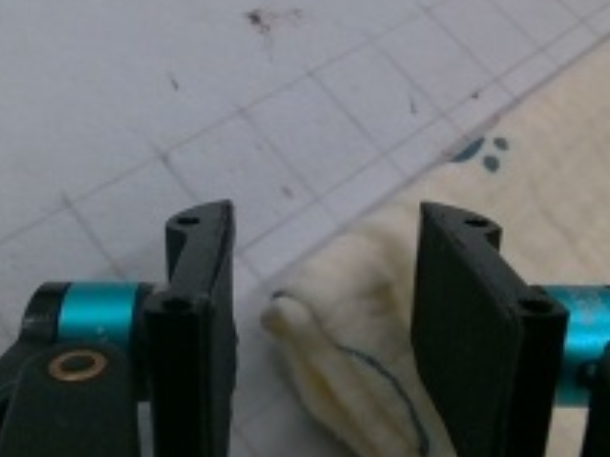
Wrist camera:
point column 504, row 400 or the rounded cloth @ column 608, row 167 nearer to camera
point column 504, row 400

Along the viewing direction, how far away is point column 38, row 366?
6.6 centimeters

Quick check: how far is the rounded cloth @ column 608, row 167 from point column 418, row 394?
8.3 centimeters

depth of point column 308, row 16
15.3 centimeters

When you look at this photo, can you tell me which of the two, point column 415, row 424 or point column 231, row 16, is positioned farther away from the camera that took it?
point column 231, row 16

Distance of point column 415, row 424 relative to point column 458, row 268?
2.4 centimeters

Along the viewing direction, how far away is point column 418, row 394?
9.5 centimeters

So how far away from us is point column 458, row 268 in this picture?
8.5 centimeters

